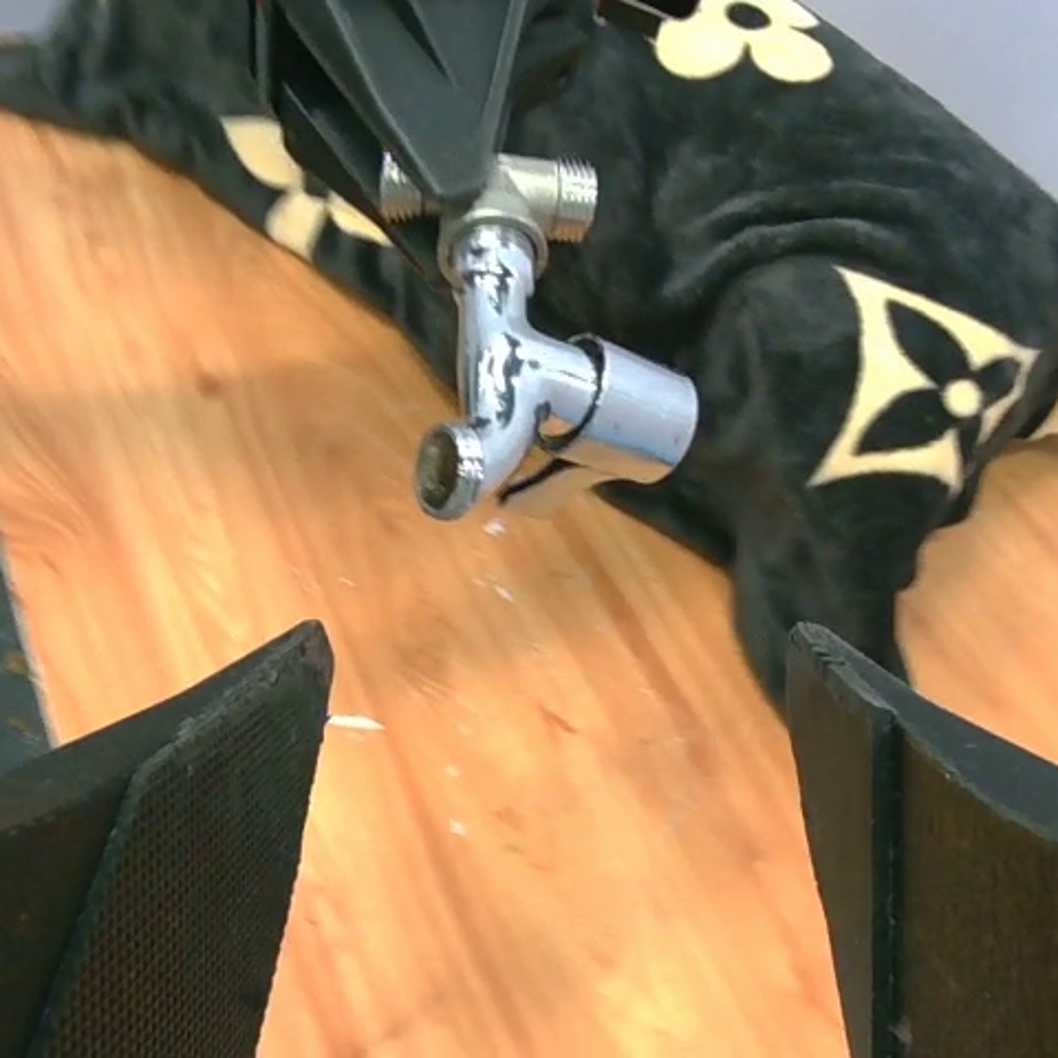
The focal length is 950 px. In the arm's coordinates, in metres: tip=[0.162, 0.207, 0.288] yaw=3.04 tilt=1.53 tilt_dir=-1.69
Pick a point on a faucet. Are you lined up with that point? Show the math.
Faucet: at (565, 397)
Where the gripper would land, going straight down: (352, 1006)
Gap right in the image ≈ 0.004 m
Gap up in the image ≈ 0.074 m
Image right, in the arm's axes = (cos(yaw), sin(yaw)) = (cos(3.04), sin(3.04)) = (-0.995, 0.101)
Image up, in the arm's axes = (-sin(yaw), cos(yaw)) = (-0.101, -0.995)
Move = gap right × image right + gap up × image up = 0.004 × (-0.995, 0.101) + 0.074 × (-0.101, -0.995) = (-0.011, -0.073) m
Target = tip + move = (0.162, 0.207) + (-0.011, -0.073) = (0.151, 0.134) m
Distance to move = √((-0.011)² + (-0.073)²) = 0.074 m
Lined up (within 0.02 m)? 0.074 ≥ 0.02, so no
